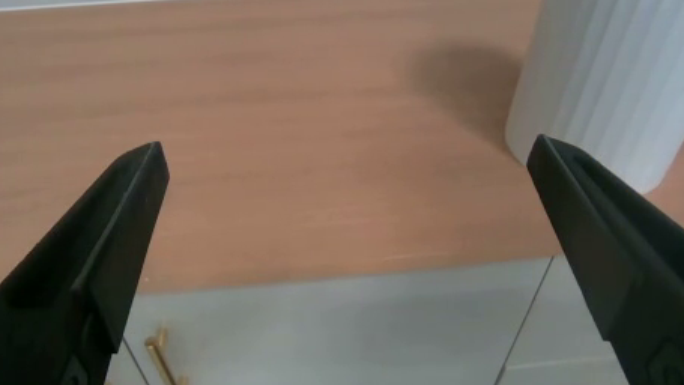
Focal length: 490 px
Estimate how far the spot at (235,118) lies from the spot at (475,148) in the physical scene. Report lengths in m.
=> Somewhere around 0.251 m.
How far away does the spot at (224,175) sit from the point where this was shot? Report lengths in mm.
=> 452 mm or so.
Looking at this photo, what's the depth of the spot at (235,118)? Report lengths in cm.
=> Maybe 51.9 cm.
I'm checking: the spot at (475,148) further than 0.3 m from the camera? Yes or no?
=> yes
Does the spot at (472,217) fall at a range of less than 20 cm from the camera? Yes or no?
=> no
